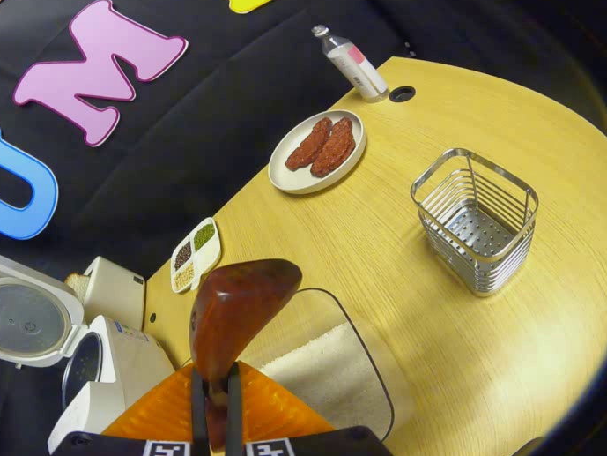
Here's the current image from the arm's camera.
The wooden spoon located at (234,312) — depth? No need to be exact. around 0.09 metres
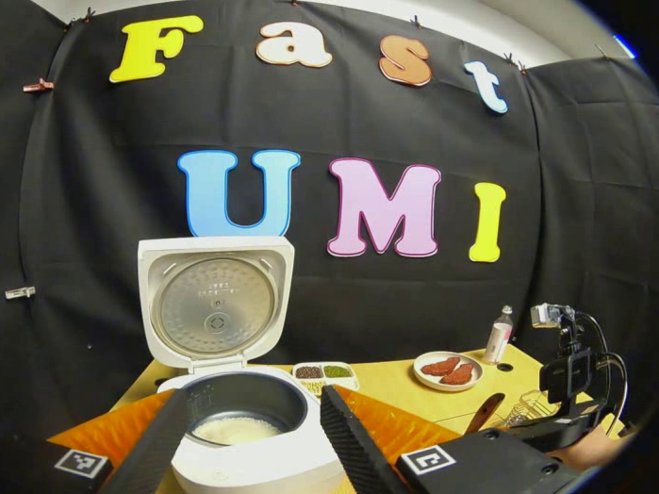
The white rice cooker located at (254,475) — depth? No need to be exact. around 0.20 metres
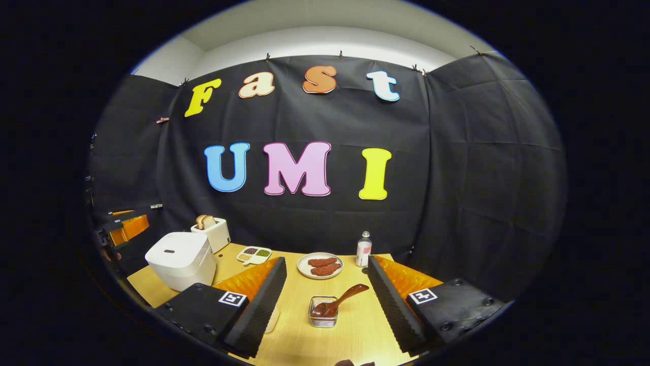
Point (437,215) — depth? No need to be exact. around 0.73 metres
